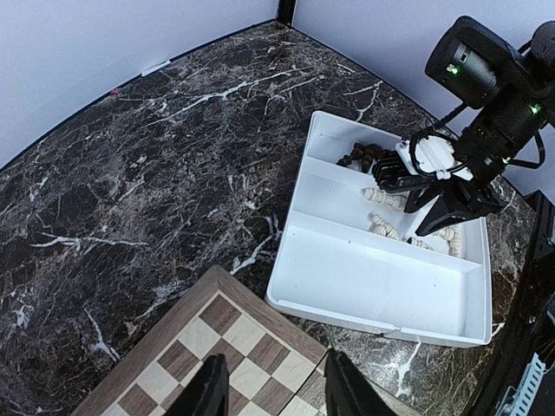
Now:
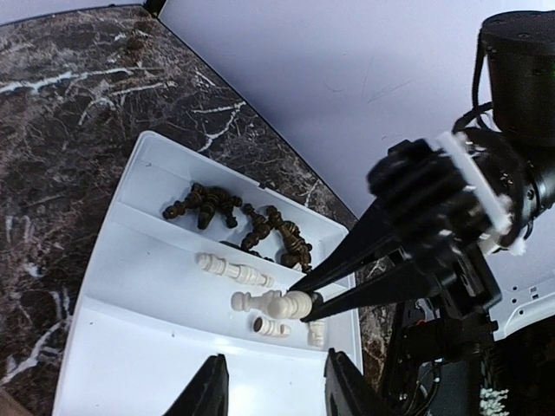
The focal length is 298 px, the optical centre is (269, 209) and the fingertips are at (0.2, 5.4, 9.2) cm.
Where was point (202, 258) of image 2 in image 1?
[367, 191]
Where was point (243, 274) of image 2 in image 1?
[396, 201]
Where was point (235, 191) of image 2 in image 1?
[386, 146]
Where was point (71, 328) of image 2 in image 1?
[282, 237]
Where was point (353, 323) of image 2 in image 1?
[483, 245]
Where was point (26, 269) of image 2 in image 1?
[246, 204]
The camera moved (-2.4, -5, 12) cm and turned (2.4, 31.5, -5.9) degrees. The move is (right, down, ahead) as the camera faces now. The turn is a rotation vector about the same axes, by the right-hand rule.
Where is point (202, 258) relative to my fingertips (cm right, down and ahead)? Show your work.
In image 1: (367, 191)
Lens distortion: small
Without the rotation = (367, 191) rotated by (-2.4, -31.5, 5.9) degrees = (199, 205)
Shift in y = 205 - 258 = -53 px
Pixels from centre = 205 - 209 = -4 px
Depth = (focal length * move down - pixels from centre * move ahead) / shift = (298 * (-5) - (-4) * 12) / (-53) = (-1490 - (-48)) / (-53) = -1442 / (-53) = 27.2 cm
Right of the camera ~ -6.3 cm
Down from the camera ~ 4.6 cm
Offset = (right, down, depth) - fingertips = (-6.3, 4.6, 27.2) - (0.2, 5.4, 9.2) = (-6.5, -0.8, 18.0) cm
Between the fingers? no
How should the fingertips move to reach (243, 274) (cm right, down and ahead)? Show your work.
In image 1: (396, 201)
Lens distortion: small
Without the rotation = (396, 201) rotated by (-2.4, -31.5, 5.9) degrees = (225, 218)
Shift in y = 218 - 274 = -56 px
Pixels from centre = 218 - 209 = 9 px
Depth = (focal length * move down - pixels from centre * move ahead) / shift = (298 * (-5) - 9 * 12) / (-56) = (-1490 - 108) / (-56) = -1598 / (-56) = 28.5 cm
Right of the camera = (x - centre x) * depth / focal length = (243 - 269) * 28.5 / 298 = -2.5 cm
Down from the camera = (y - centre y) * depth / focal length = (274 - 209) * 28.5 / 298 = 6.2 cm
Offset = (right, down, depth) - fingertips = (-2.5, 6.2, 28.5) - (0.2, 5.4, 9.2) = (-2.7, 0.8, 19.3) cm
Between the fingers? no
